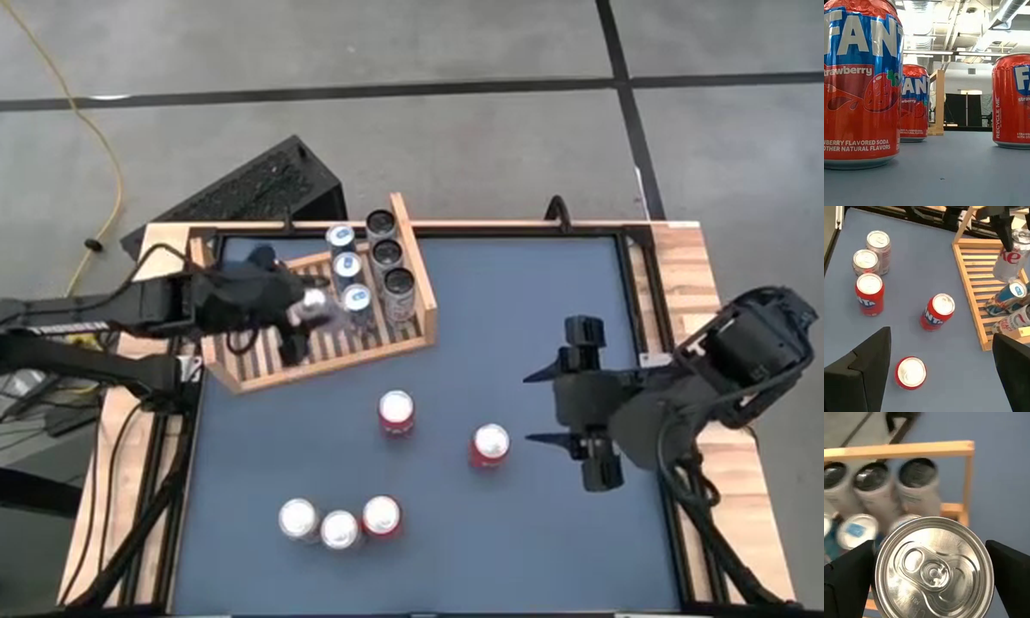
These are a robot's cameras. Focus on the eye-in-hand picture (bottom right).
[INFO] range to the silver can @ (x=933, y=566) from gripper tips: 1.4 cm
